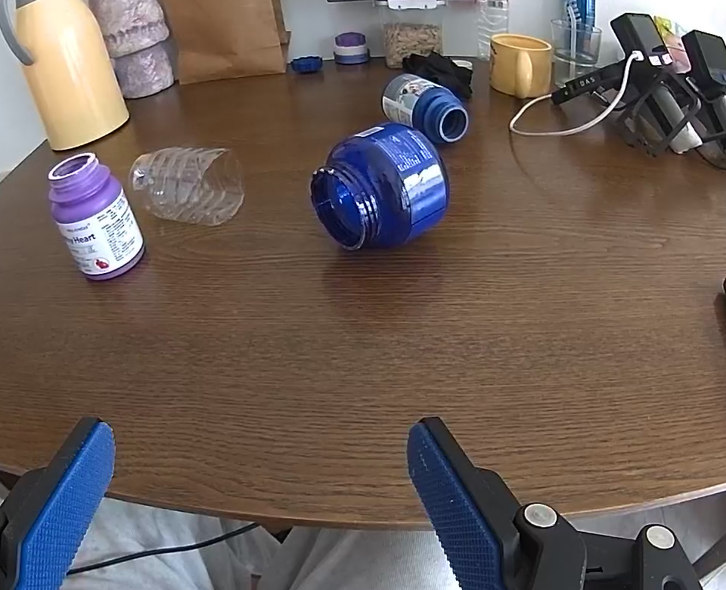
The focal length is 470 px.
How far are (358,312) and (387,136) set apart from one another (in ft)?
0.403

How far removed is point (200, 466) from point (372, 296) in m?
0.162

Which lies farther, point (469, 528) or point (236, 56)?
point (236, 56)

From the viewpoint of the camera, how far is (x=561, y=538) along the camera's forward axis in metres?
0.070

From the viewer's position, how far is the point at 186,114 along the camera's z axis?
2.036ft

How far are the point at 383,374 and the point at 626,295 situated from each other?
202 mm

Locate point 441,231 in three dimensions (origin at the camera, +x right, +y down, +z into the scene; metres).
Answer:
(0.065, -0.051, 0.377)

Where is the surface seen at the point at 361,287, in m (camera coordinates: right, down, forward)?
(-0.001, -0.005, 0.333)

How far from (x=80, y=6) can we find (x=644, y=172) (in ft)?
2.539

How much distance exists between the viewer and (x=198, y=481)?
0.743ft

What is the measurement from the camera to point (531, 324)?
0.992ft

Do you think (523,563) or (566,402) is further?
(566,402)

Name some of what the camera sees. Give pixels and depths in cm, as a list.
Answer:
- smaller blue bottle (423,106): 45.6 cm
- purple bottle (96,216): 31.1 cm
- large blue jar (379,196): 31.1 cm

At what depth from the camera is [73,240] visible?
12.46 inches

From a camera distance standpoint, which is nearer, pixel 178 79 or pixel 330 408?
pixel 330 408

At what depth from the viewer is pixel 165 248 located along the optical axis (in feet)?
1.243

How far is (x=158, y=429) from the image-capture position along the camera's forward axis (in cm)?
24.9

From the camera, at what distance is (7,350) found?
0.959 ft
